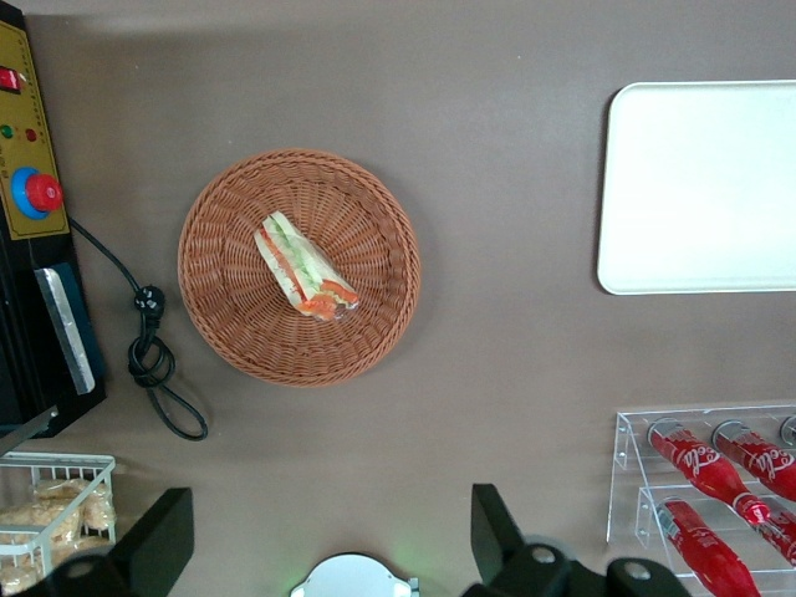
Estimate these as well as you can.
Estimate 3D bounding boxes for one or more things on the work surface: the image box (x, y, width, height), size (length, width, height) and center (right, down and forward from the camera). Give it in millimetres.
- black power cord: [68, 218, 141, 224], [311, 80, 49], [-323, 40, 625] mm

